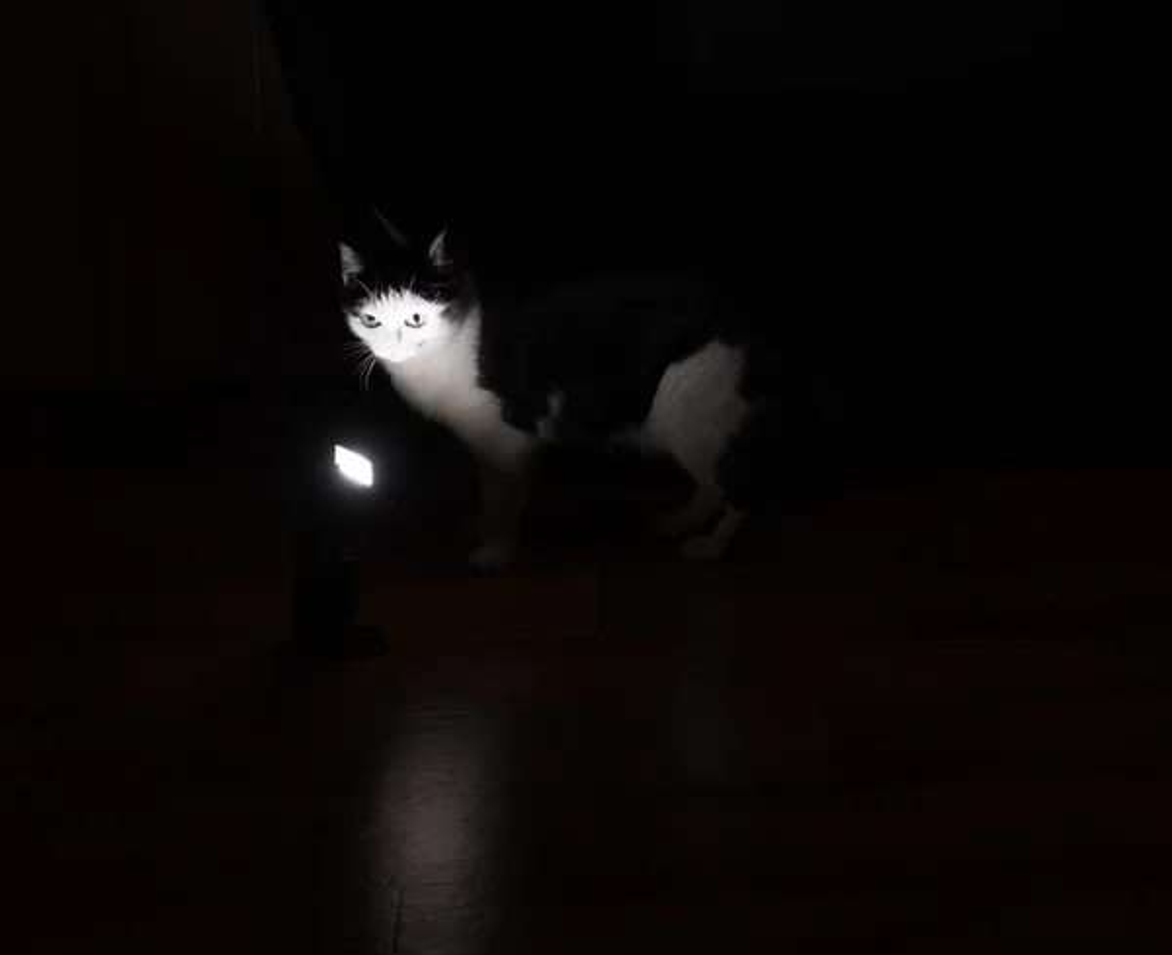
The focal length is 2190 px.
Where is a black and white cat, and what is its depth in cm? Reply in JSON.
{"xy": [585, 383], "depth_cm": 183.1}
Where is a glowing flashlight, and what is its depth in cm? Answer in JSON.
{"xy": [331, 557], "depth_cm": 168.0}
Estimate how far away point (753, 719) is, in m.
1.60
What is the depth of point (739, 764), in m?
1.54
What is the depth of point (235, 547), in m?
1.92
